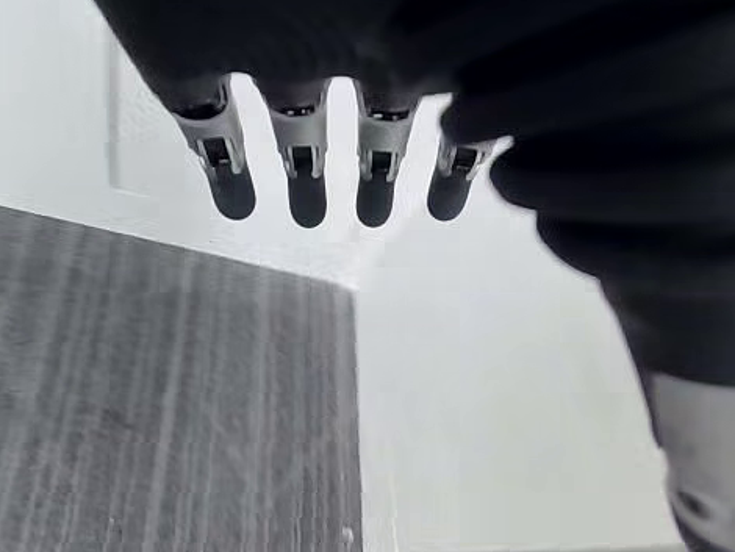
Question: Looking at this photo, what's the depth of the spot at (x=388, y=46) (metres)? A rough figure will do.
Answer: 0.07 m

Question: Depth order question: does the spot at (x=301, y=235) come after the spot at (x=685, y=93) going away from the camera? (yes/no)
Answer: yes

Question: Quick one: the spot at (x=143, y=385) or the spot at (x=641, y=329), which is farther out from the camera?
Answer: the spot at (x=143, y=385)

Question: Depth estimate for the spot at (x=388, y=164), please. [metres] A rough figure will do.
Answer: 0.16 m

